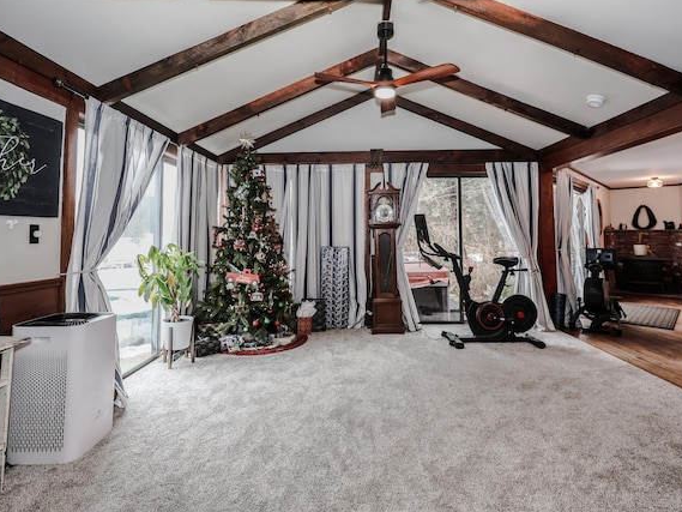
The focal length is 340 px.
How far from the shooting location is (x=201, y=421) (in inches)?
92.3

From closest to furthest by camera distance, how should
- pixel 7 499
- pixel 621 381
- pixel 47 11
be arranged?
pixel 7 499 < pixel 47 11 < pixel 621 381

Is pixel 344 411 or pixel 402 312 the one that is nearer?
pixel 344 411

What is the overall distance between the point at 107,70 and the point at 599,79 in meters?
4.26

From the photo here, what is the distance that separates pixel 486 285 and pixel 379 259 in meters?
1.82

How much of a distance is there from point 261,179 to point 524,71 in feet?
9.94

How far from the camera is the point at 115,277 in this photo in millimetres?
3229

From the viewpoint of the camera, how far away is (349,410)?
2.50 meters

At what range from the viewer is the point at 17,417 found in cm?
188

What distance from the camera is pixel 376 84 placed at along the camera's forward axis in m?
2.73

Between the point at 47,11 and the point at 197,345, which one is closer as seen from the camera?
the point at 47,11

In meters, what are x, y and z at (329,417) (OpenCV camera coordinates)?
(-0.09, 1.14, 2.40)

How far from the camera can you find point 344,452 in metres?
2.01

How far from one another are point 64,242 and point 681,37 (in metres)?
4.68

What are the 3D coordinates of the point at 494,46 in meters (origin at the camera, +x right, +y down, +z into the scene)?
(1.42, -1.96, 3.21)

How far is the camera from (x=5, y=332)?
2.02 m

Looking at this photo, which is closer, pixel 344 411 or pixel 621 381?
pixel 344 411

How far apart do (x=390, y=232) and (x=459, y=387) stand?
2.32 meters

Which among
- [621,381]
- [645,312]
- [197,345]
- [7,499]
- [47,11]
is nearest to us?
[7,499]

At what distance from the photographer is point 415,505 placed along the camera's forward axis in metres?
1.61

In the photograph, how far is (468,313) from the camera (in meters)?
4.29

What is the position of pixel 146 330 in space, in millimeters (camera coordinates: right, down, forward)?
(-2150, 820, 3699)

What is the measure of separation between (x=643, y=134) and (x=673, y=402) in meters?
2.47
